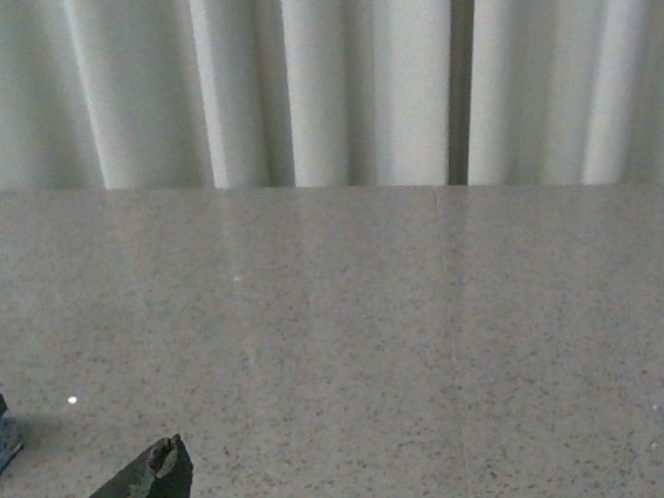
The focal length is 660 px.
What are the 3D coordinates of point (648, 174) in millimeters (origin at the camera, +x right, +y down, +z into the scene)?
(335, -79, 682)

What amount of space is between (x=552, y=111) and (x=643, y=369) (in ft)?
1.184

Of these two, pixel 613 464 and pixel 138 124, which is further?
pixel 138 124

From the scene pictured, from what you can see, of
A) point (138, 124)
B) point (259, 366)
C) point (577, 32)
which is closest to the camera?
point (259, 366)

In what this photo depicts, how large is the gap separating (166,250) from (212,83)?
19.1cm

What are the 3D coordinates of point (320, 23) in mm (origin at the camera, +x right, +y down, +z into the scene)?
(-10, -208, 635)

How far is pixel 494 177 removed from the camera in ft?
2.222

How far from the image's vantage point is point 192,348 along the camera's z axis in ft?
1.379

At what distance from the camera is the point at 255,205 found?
2.076 feet

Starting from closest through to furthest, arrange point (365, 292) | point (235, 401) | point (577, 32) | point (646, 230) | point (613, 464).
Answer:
point (613, 464) < point (235, 401) < point (365, 292) < point (646, 230) < point (577, 32)

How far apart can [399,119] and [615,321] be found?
0.327 metres

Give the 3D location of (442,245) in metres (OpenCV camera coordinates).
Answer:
(0.091, -0.002, 0.540)

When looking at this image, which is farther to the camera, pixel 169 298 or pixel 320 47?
pixel 320 47

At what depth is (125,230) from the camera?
1.949 feet

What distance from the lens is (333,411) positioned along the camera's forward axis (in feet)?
1.171

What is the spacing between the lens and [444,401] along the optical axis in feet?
1.178

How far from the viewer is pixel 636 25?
23.76 inches

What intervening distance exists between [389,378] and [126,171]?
434mm

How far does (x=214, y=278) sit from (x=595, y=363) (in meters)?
0.280

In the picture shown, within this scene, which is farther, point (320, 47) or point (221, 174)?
point (221, 174)

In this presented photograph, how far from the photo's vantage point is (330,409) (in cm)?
35.9

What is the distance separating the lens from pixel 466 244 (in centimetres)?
54.1

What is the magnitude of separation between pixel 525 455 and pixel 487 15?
1.426 feet
